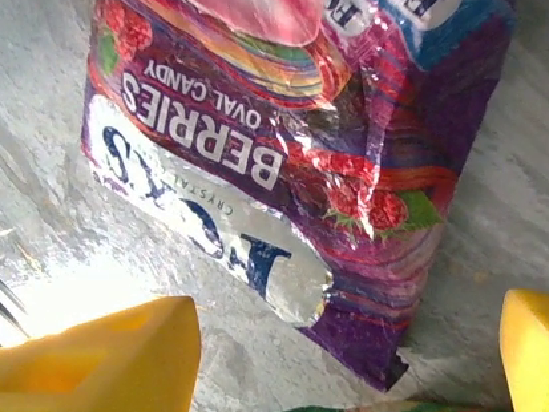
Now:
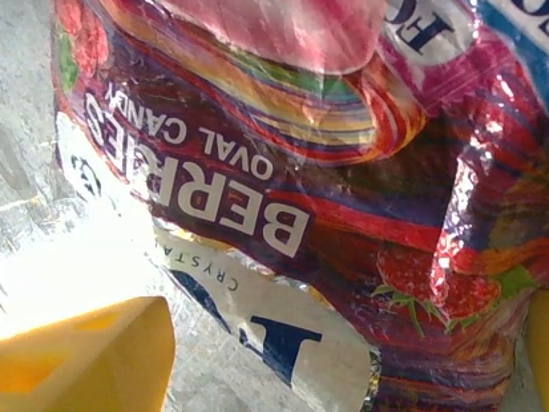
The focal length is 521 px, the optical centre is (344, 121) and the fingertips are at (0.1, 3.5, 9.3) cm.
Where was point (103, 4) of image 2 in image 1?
[148, 6]
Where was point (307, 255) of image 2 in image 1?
[281, 189]
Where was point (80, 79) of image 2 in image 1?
[119, 63]
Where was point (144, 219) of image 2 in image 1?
[168, 161]
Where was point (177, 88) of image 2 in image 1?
[201, 61]
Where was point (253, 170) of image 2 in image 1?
[247, 122]
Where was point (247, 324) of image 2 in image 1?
[238, 240]
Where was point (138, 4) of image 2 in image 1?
[178, 4]
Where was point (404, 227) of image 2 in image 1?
[342, 159]
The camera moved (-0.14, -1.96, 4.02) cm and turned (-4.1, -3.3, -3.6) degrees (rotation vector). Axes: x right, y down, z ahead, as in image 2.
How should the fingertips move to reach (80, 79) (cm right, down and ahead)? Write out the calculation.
Match in image 1: (119, 63)
Lens distortion: small
Corrected for the turn = (119, 63) rotated by (4.1, 3.3, 3.6) degrees = (157, 14)
Disparity in x = 157 - 80 = 77 px
Pixels from centre = 157 - 344 = -187 px
Depth = (focal length * move right - pixels from centre * move ahead) / disparity = (521 * (-0.14) - (-187) * 4.02) / 77 = (-72.94 - (-751.74)) / 77 = 678.8 / 77 = 8.8 cm
Right of the camera = (x - centre x) * depth / focal length = (80 - 344) * 8.8 / 521 = -4.5 cm
Down from the camera = (y - centre y) * depth / focal length = (79 - 121) * 8.8 / 521 = -0.7 cm
Offset = (right, down, depth) - fingertips = (-4.5, -0.7, 8.8) - (0.1, 3.5, 9.3) = (-4.6, -4.2, -0.5) cm
Between the fingers? no
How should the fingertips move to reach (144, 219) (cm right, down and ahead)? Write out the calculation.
Match in image 1: (168, 161)
Lens distortion: small
Corrected for the turn = (168, 161) rotated by (4.1, 3.3, 3.6) degrees = (200, 113)
Disparity in y = 113 - 219 = -106 px
Pixels from centre = 113 - 121 = -8 px
Depth = (focal length * move down - pixels from centre * move ahead) / disparity = (521 * (-1.96) - (-8) * 4.02) / (-106) = (-1021.16 - (-32.16)) / (-106) = -989 / (-106) = 9.3 cm
Right of the camera = (x - centre x) * depth / focal length = (144 - 344) * 9.3 / 521 = -3.6 cm
Down from the camera = (y - centre y) * depth / focal length = (219 - 121) * 9.3 / 521 = 1.7 cm
Offset = (right, down, depth) - fingertips = (-3.6, 1.7, 9.3) - (0.1, 3.5, 9.3) = (-3.7, -1.8, 0.0) cm
Between the fingers? maybe
